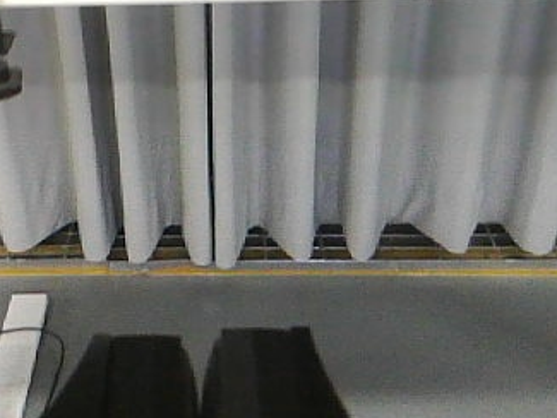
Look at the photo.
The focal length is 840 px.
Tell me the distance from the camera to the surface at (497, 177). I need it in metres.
1.5 metres
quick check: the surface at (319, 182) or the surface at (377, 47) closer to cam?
the surface at (377, 47)
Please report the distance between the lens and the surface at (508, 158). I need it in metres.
1.5 metres
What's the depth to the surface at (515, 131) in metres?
1.4 metres
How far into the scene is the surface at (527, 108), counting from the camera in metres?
1.4 metres
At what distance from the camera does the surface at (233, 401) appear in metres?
0.1 metres
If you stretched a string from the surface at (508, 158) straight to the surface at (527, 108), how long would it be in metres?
0.1 metres
